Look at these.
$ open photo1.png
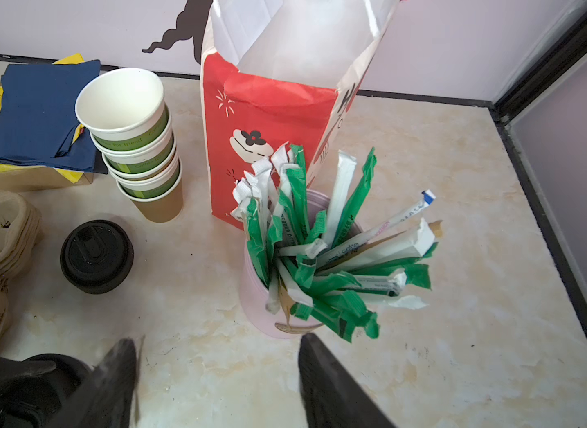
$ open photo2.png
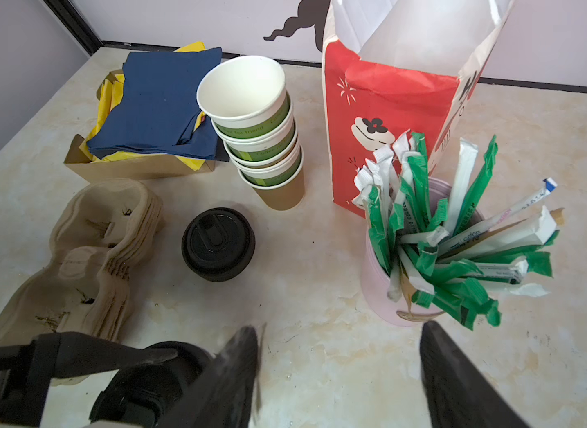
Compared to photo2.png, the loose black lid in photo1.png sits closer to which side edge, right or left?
left
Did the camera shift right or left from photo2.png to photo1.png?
right
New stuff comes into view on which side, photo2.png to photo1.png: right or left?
right
